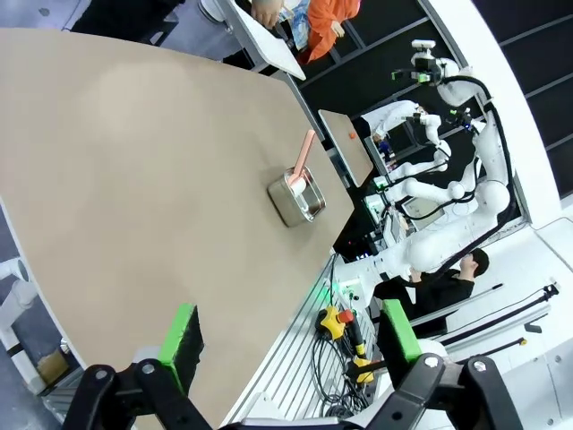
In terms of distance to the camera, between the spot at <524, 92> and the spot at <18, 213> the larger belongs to the spot at <524, 92>.
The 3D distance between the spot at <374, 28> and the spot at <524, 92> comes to 238.8 centimeters.
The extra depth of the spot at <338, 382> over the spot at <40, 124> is 61.6 centimeters.
